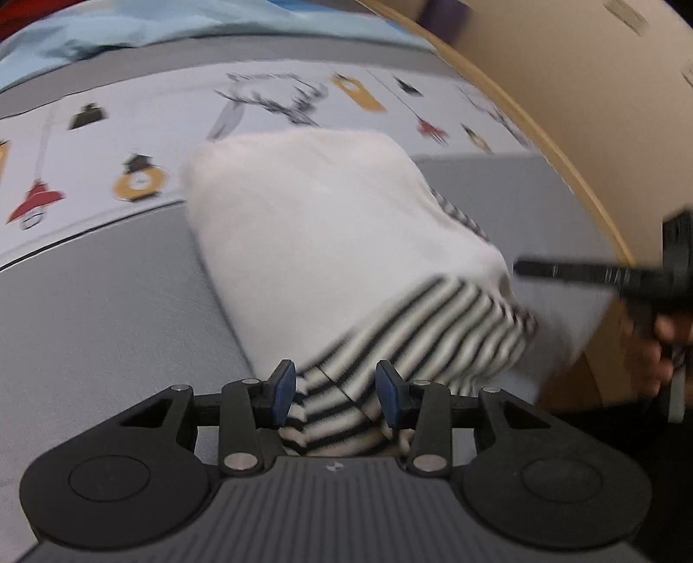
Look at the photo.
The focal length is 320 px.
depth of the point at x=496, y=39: 912 mm
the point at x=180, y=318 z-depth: 228 mm
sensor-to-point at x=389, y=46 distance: 713 mm
